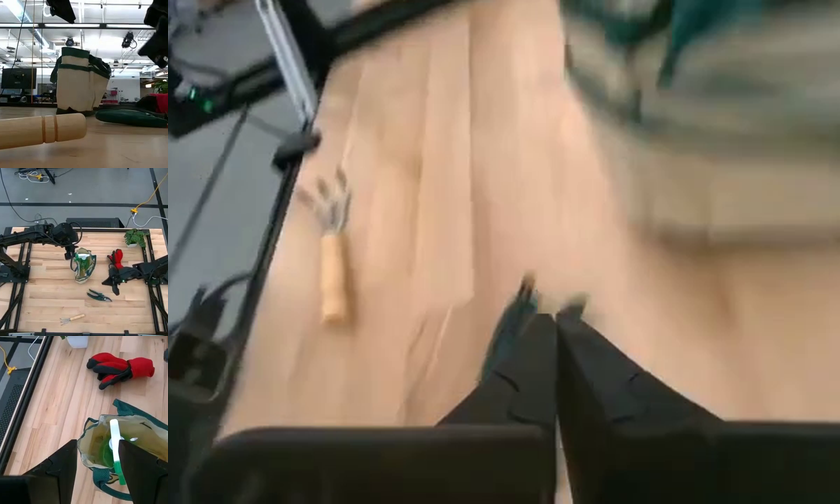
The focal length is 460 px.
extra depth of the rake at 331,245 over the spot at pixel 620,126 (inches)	6.4
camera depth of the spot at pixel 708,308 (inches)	8.8
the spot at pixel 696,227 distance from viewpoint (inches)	9.2
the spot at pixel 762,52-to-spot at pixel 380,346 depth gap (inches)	6.2
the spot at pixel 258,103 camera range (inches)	24.4
